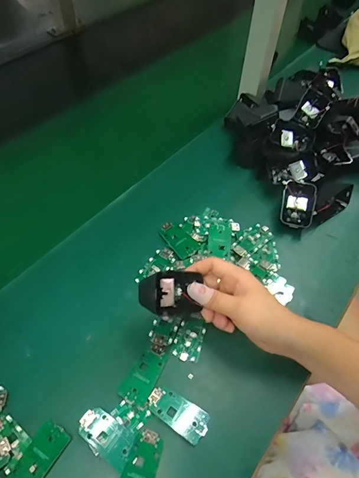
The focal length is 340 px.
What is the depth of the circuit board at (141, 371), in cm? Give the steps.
Edges: (160, 345), (129, 402)
Physical size ≈ 7.2 cm
Apparent size = sqrt((160 - 129)^2 + (402 - 345)^2) = 65 px
Depth = focal length * physical size / apparent size = 340 * 7.2 / 65 = 37.7 cm
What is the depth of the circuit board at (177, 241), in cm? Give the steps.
Edges: (166, 223), (193, 255)
Physical size ≈ 5.8 cm
Apparent size = sqrt((193 - 166)^2 + (255 - 223)^2) = 42 px
Depth = focal length * physical size / apparent size = 340 * 5.8 / 42 = 47.0 cm
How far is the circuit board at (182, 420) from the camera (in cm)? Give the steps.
Edges: (151, 392), (206, 434)
Physical size ≈ 7.0 cm
Apparent size = sqrt((206 - 151)^2 + (434 - 392)^2) = 69 px
Depth = focal length * physical size / apparent size = 340 * 7.0 / 69 = 34.5 cm
